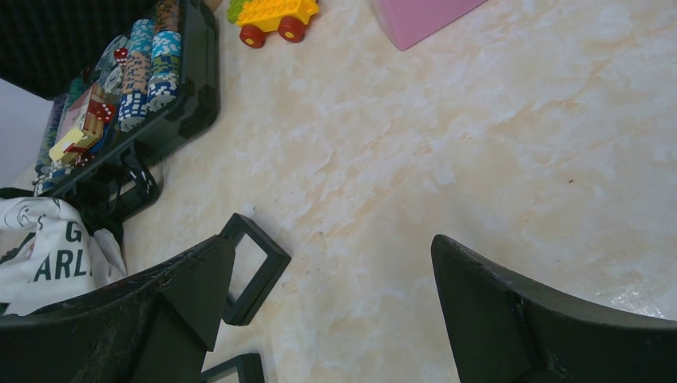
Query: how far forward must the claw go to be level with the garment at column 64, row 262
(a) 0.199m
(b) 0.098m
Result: (b)
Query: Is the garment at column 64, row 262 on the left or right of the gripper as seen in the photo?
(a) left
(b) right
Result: (a)
